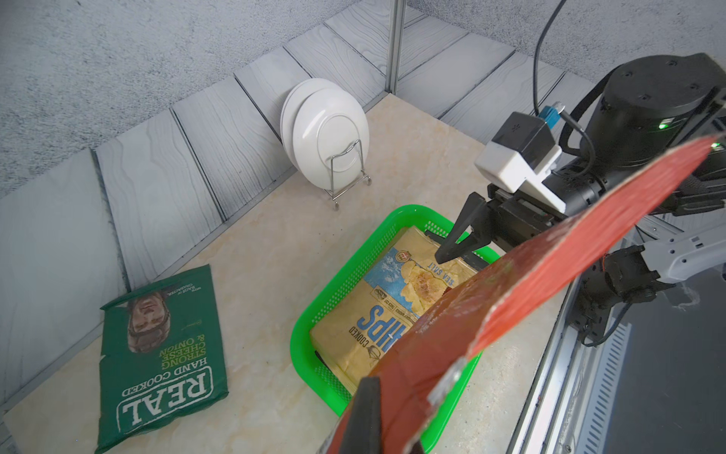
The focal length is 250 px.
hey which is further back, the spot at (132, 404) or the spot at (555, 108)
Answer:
The spot at (132, 404).
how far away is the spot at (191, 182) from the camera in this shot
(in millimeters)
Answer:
500 mm.
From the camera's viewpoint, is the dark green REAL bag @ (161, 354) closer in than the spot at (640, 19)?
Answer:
Yes.
